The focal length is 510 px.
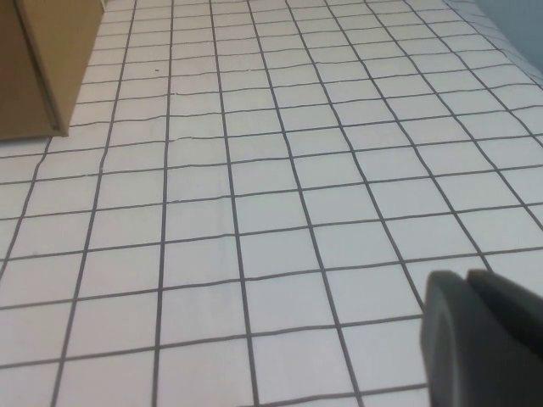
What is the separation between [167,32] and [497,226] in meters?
0.428

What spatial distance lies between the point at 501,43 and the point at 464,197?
27.5 centimetres

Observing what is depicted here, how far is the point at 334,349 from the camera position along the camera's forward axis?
0.262 metres

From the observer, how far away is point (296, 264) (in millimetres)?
308

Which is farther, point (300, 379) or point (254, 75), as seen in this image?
point (254, 75)

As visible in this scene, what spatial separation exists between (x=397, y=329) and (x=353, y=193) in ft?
0.376

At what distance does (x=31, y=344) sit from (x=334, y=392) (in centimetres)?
15.9

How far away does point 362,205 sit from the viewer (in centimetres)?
34.7

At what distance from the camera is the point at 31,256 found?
12.69 inches

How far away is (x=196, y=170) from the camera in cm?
38.5

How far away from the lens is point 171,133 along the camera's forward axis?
42.7 cm

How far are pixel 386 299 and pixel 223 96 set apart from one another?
0.871 feet

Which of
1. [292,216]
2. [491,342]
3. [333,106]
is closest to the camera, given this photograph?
[491,342]

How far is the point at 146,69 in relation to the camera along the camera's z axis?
52.3cm

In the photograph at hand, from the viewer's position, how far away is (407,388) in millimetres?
244

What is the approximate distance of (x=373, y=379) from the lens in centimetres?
24.9

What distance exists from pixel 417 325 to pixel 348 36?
0.386m

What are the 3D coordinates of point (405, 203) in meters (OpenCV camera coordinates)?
(0.095, -0.004, 0.347)

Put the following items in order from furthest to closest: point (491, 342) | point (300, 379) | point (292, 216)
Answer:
point (292, 216), point (300, 379), point (491, 342)

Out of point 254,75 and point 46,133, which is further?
point 254,75

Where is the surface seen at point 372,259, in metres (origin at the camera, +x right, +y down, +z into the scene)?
(0.065, 0.031, 0.309)

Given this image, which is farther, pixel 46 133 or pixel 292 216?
pixel 46 133

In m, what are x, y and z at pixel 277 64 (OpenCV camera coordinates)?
(0.012, -0.146, 0.518)
